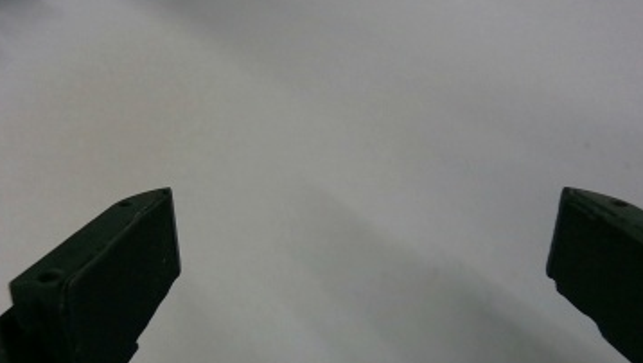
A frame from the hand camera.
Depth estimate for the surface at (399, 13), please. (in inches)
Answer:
8.6 in
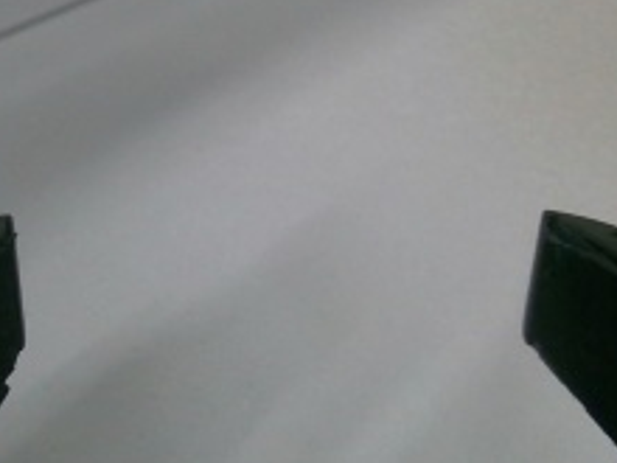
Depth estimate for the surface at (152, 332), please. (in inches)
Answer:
5.3 in
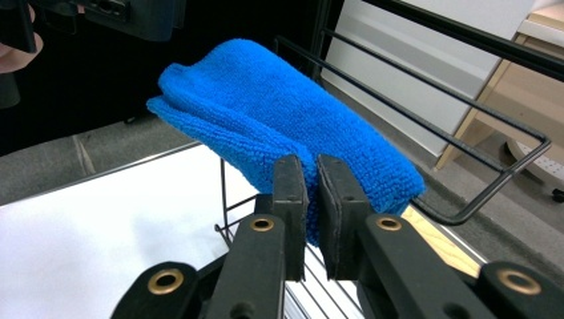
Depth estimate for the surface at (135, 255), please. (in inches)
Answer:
14.2 in
